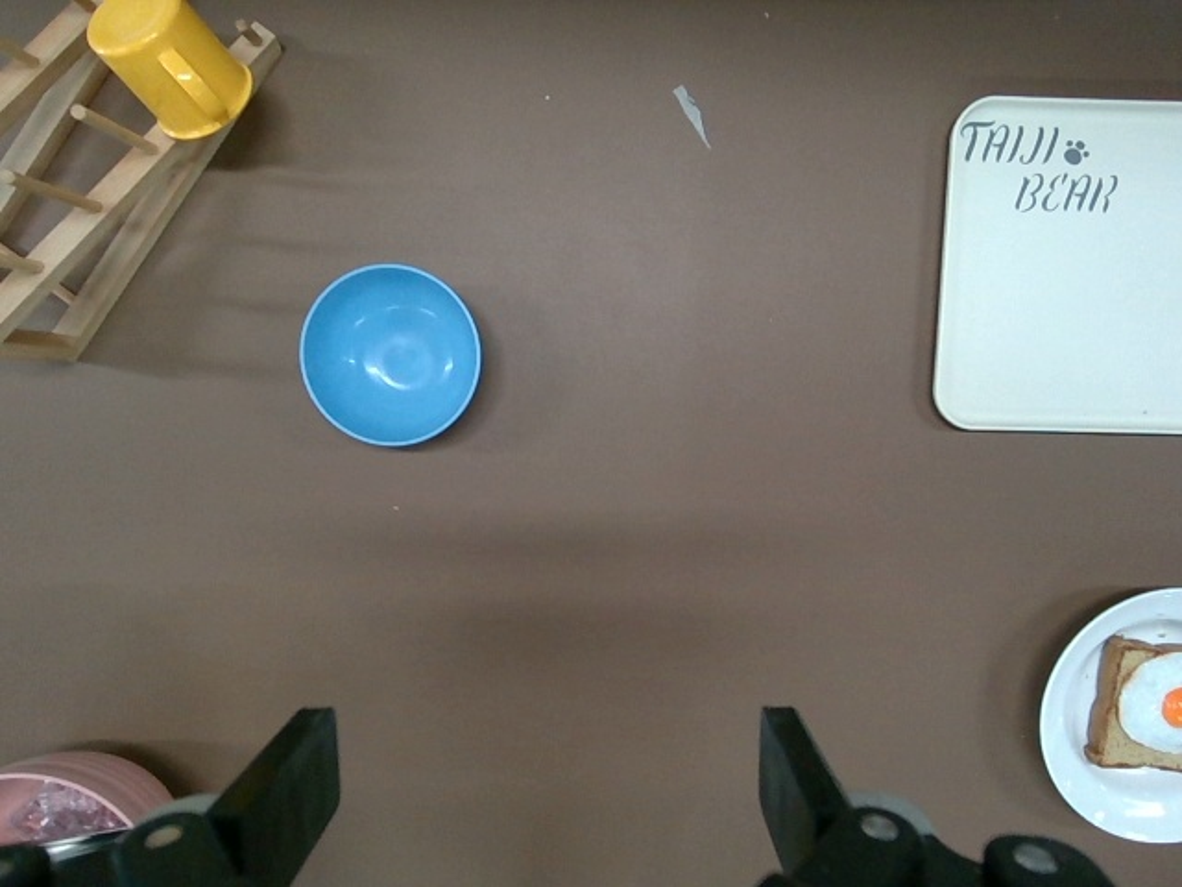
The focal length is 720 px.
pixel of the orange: No orange visible.
the blue bowl real width (cm): 14
